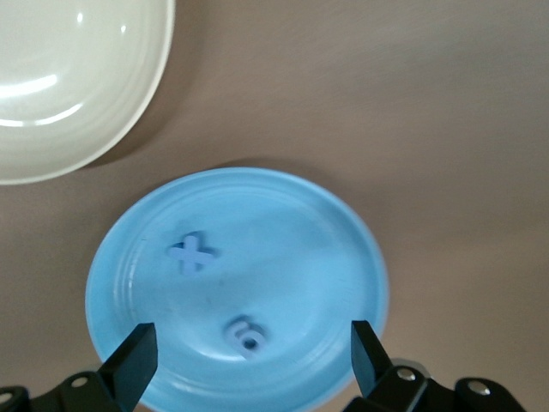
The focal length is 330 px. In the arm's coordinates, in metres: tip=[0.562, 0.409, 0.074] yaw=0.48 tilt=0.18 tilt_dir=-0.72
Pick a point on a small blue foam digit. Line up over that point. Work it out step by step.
Small blue foam digit: pixel (245, 333)
Spot straight below the gripper: (253, 263)
Error right in the picture ≈ -0.007 m
Error up in the picture ≈ -0.053 m
Picture right, in the arm's axes = (cos(yaw), sin(yaw)) = (cos(0.48), sin(0.48)) = (0.887, 0.462)
Picture up, in the arm's axes = (-sin(yaw), cos(yaw)) = (-0.462, 0.887)
Move = error right * picture right + error up * picture up = -0.007 * (0.887, 0.462) + (-0.053) * (-0.462, 0.887) = (0.018, -0.050) m
New position = tip + move = (0.562, 0.409) + (0.018, -0.050) = (0.580, 0.359) m
Length of the move = sqrt(0.018^2 + (-0.050)^2) = 0.053 m
Already lined up (within 0.02 m)? 0.053 >= 0.02, so no
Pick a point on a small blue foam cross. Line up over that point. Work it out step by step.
Small blue foam cross: pixel (192, 252)
Spot straight below the gripper: (253, 263)
Error right in the picture ≈ -0.040 m
Error up in the picture ≈ 0.013 m
Picture right, in the arm's axes = (cos(yaw), sin(yaw)) = (cos(0.48), sin(0.48)) = (0.887, 0.462)
Picture up, in the arm's axes = (-sin(yaw), cos(yaw)) = (-0.462, 0.887)
Move = error right * picture right + error up * picture up = -0.040 * (0.887, 0.462) + 0.013 * (-0.462, 0.887) = (-0.041, -0.007) m
New position = tip + move = (0.562, 0.409) + (-0.041, -0.007) = (0.521, 0.402) m
Length of the move = sqrt((-0.041)^2 + (-0.007)^2) = 0.042 m
Already lined up (within 0.02 m)? 0.042 >= 0.02, so no
